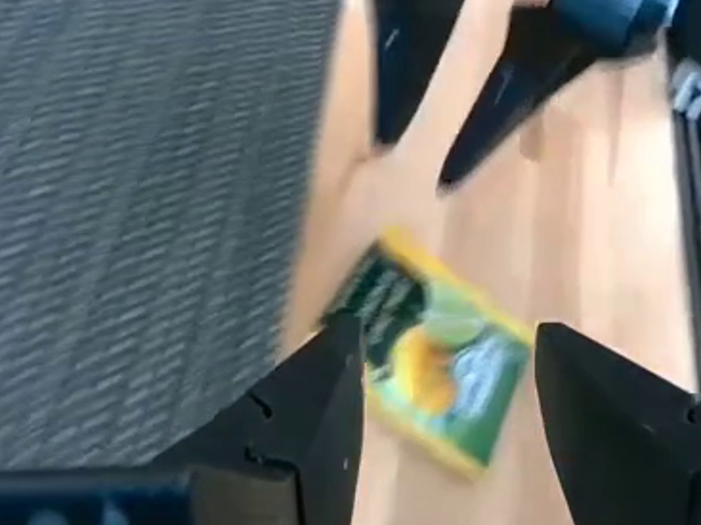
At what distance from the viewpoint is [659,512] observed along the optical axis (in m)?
0.066

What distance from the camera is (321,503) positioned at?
74 millimetres

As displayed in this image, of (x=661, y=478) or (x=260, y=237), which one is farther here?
(x=260, y=237)

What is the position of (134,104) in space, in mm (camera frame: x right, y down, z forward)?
(-75, -56, 221)

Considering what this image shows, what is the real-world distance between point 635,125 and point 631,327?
142 mm

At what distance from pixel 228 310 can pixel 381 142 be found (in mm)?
80

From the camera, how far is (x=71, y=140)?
205 mm

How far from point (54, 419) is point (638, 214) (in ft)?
0.918

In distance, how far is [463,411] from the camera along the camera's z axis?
21.8 centimetres

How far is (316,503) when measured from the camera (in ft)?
0.232

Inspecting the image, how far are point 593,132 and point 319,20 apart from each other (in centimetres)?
16.2

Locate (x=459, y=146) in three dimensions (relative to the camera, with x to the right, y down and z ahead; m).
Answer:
(0.036, -0.039, 0.201)

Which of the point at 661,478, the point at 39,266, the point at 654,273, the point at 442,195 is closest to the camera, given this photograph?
the point at 661,478

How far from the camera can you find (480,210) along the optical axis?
0.267 meters

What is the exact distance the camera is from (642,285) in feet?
0.957

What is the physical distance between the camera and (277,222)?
223 mm

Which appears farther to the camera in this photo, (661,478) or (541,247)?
(541,247)

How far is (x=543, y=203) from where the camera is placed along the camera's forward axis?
288 mm

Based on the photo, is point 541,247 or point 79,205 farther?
point 541,247

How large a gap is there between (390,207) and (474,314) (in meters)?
0.054

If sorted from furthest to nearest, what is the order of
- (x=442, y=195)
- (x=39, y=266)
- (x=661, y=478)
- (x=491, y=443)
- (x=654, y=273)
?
1. (x=654, y=273)
2. (x=442, y=195)
3. (x=491, y=443)
4. (x=39, y=266)
5. (x=661, y=478)

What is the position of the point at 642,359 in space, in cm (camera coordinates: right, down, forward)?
(13.1, 4.4, 26.9)

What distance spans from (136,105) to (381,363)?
12.4cm
